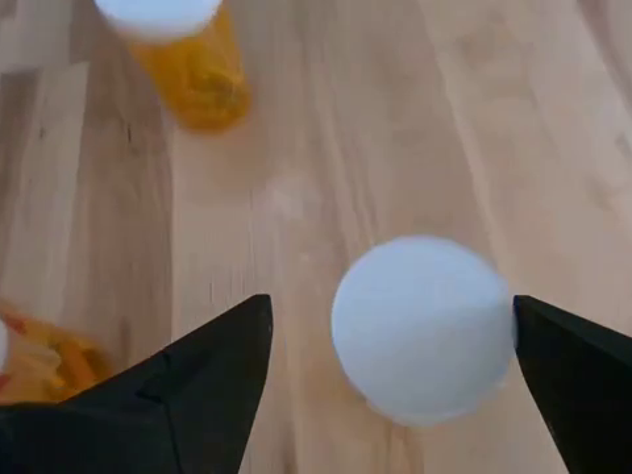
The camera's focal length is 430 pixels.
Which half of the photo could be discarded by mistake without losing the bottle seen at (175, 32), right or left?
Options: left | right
right
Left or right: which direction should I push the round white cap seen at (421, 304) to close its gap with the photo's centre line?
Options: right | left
left
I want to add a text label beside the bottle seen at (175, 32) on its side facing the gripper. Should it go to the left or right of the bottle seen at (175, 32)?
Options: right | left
right
